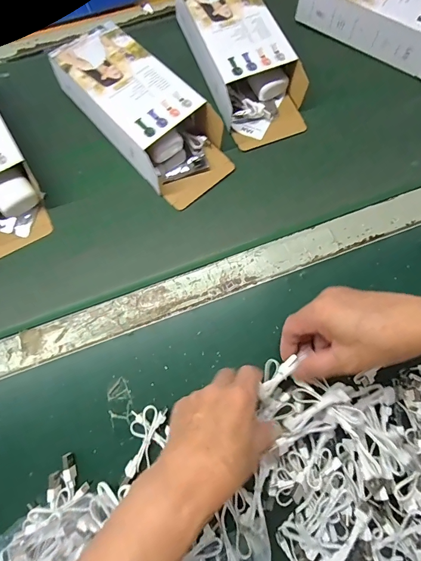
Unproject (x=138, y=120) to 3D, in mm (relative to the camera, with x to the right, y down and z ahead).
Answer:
(-85, -188, 409)

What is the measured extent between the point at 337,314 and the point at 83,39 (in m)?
0.459

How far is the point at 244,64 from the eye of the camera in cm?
42.9

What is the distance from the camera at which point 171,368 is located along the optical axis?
0.361 m

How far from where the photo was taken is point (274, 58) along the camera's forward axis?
1.415 feet

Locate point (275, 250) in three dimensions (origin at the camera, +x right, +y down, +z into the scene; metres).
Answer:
(0.074, -0.035, 0.402)

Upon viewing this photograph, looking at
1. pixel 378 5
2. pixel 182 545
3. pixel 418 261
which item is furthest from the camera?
pixel 378 5

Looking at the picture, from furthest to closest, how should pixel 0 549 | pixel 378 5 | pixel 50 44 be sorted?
1. pixel 50 44
2. pixel 378 5
3. pixel 0 549

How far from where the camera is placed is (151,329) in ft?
1.228

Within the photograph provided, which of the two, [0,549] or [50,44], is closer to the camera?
[0,549]

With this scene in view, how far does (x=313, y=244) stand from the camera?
404 mm

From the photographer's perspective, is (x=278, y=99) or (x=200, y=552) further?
(x=278, y=99)

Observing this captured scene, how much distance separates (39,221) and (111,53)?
23.1cm

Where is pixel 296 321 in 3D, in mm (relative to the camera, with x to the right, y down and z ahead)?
(76, 36, 307)

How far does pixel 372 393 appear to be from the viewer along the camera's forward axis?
1.112ft

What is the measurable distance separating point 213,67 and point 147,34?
0.271 m

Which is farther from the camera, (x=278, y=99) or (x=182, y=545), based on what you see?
(x=278, y=99)

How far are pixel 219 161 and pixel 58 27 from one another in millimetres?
338

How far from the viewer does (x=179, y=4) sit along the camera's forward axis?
480 millimetres

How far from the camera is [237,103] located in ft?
1.532

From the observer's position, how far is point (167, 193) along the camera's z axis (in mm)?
431

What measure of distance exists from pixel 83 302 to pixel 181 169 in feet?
0.665

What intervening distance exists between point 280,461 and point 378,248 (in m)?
0.254
